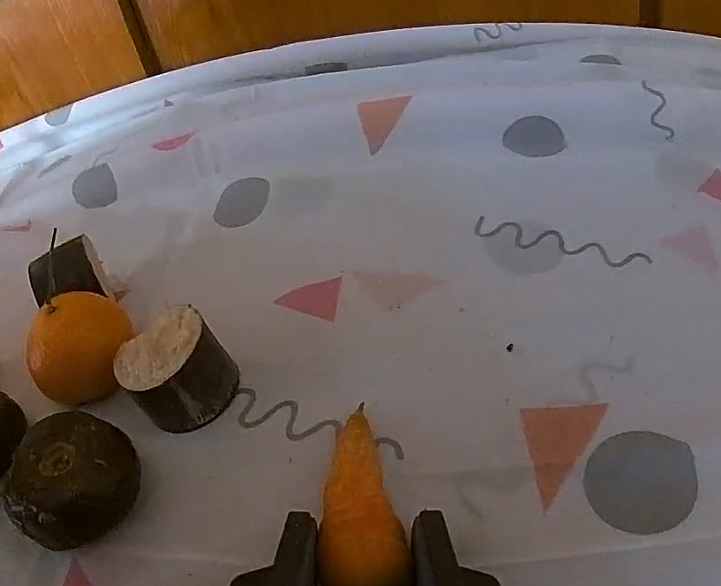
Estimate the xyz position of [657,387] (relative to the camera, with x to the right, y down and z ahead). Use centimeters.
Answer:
(8.4, 2.4, 13.5)

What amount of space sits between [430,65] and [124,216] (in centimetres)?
20.8

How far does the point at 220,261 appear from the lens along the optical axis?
0.22m

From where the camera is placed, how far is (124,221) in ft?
0.86

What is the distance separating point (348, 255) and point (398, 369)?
0.06 metres

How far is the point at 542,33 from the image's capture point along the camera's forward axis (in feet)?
1.08

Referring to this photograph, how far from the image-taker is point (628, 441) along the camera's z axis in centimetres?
12.4

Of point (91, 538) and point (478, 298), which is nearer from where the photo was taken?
point (91, 538)

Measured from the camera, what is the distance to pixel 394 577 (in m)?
0.10

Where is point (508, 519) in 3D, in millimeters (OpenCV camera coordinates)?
(35, 52, 115)

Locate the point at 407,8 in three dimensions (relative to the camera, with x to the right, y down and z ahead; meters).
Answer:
(0.033, -0.209, 0.356)

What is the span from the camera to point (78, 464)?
0.12 m

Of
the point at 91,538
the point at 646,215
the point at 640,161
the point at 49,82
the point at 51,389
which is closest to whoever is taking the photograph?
the point at 91,538

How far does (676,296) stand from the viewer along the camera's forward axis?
0.524ft

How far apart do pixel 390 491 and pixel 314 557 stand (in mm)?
30

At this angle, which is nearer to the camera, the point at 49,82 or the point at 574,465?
the point at 574,465

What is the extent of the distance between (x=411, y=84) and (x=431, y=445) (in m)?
0.24

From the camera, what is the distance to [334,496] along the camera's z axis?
0.12 metres

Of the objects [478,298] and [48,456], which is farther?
[478,298]

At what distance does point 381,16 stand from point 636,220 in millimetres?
259

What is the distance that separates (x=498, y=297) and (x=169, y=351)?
0.10 m

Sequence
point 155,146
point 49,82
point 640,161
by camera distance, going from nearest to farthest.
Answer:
point 640,161
point 155,146
point 49,82

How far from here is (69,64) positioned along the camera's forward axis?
39.4 centimetres
